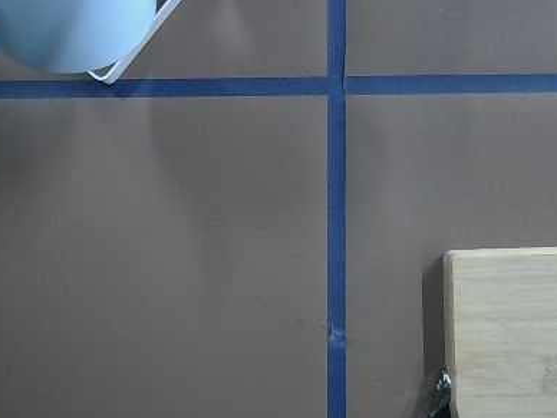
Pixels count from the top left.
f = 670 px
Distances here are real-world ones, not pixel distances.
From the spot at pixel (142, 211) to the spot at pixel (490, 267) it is 18.1 centimetres.
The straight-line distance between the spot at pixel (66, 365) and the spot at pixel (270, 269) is 12.1 centimetres.
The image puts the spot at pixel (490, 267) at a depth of 34.0 centimetres.
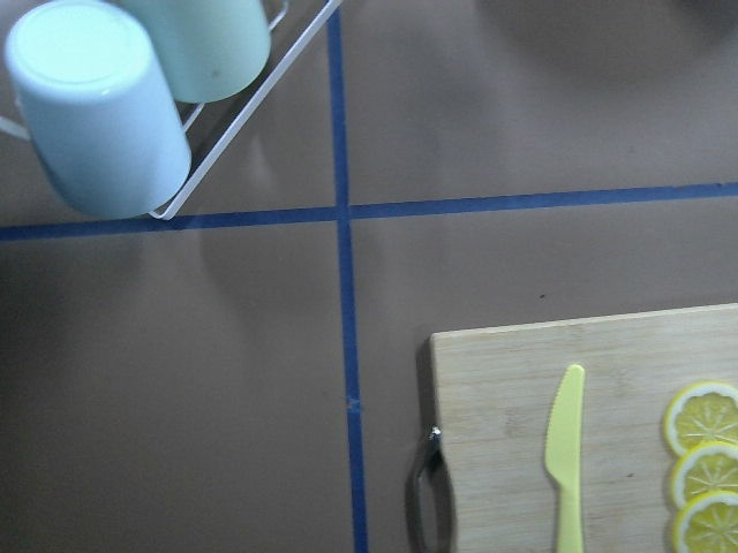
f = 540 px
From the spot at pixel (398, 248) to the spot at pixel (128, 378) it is 20.5 centimetres.
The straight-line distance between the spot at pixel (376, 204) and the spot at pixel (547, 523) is 24.2 centimetres.
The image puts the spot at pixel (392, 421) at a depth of 36.9 centimetres.
